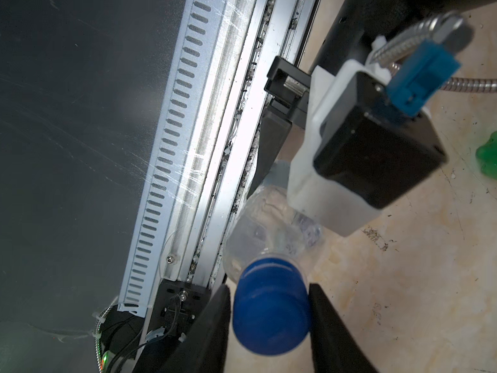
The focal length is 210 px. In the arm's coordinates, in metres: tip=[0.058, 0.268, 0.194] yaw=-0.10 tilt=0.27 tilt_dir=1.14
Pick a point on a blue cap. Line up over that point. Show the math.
Blue cap: pixel (271, 316)
Going straight down, the gripper lands at: (270, 300)
Error right in the picture ≈ -0.002 m
Error up in the picture ≈ 0.006 m, ignoring height (the point only appears below the landing spot because of the viewpoint)
Picture right, in the arm's axes = (cos(yaw), sin(yaw)) = (cos(-0.10), sin(-0.10)) = (0.995, -0.100)
Picture up, in the arm's axes = (-sin(yaw), cos(yaw)) = (0.100, 0.995)
Move = error right × picture right + error up × picture up = -0.002 × (0.995, -0.100) + 0.006 × (0.100, 0.995) = (-0.001, 0.006) m
Goal = tip + move = (0.058, 0.268) + (-0.001, 0.006) = (0.057, 0.274) m
Distance to move = √((-0.001)² + 0.006²) = 0.006 m
Already lined up (within 0.02 m)? 0.006 < 0.02, so yes
